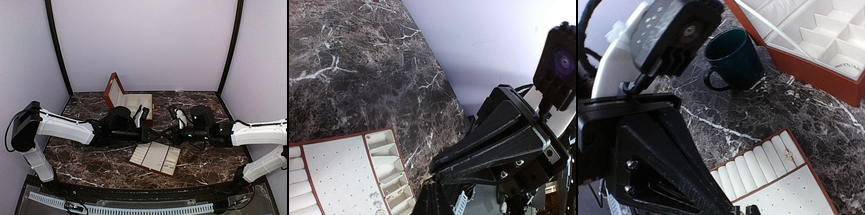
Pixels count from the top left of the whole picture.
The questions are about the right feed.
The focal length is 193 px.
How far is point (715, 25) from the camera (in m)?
0.100
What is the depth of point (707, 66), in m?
0.464
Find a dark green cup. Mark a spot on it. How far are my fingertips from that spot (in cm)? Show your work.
Where the fingertips would meet: at (742, 213), depth ≈ 9.4 cm
Dark green cup: at (732, 55), depth ≈ 30.0 cm
Forward = object depth - fingertip depth = 30.0 - 9.4 = 20.6 cm
Right of the fingertips ≈ -1.4 cm
Down from the fingertips ≈ -14.7 cm
Distance = √(forward² + right² + down²) = √(20.6² + (-1.4)² + (-14.7)²) = 25.3 cm
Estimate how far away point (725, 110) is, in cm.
35.9
